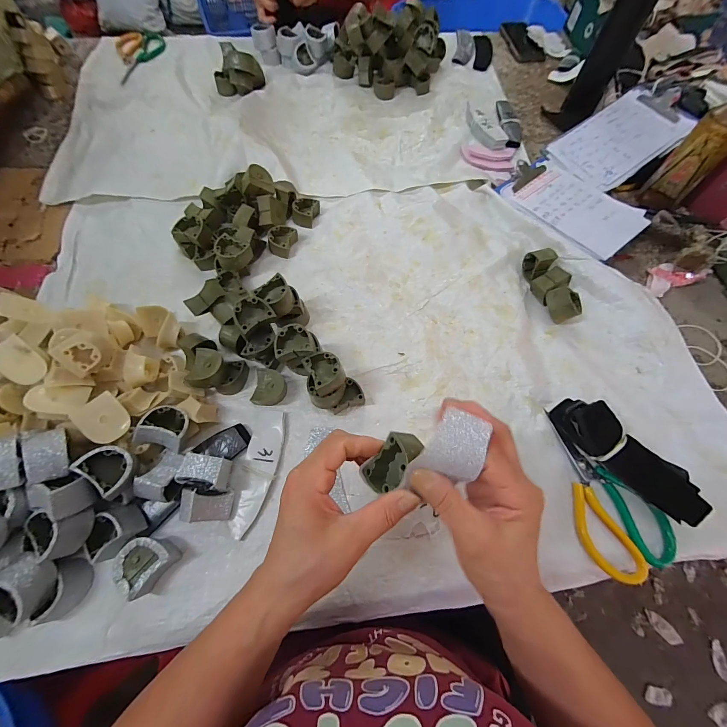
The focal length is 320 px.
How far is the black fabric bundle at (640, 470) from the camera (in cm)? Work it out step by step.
Opposite edges: (558, 404), (700, 524)
Real size: about 22.1 cm
Size in pixels = sqrt((700 - 558)^2 + (524 - 404)^2) = 186 px
Distance = focal length * real size / size in pixels = 320 * 22.1 / 186 = 38.0 cm
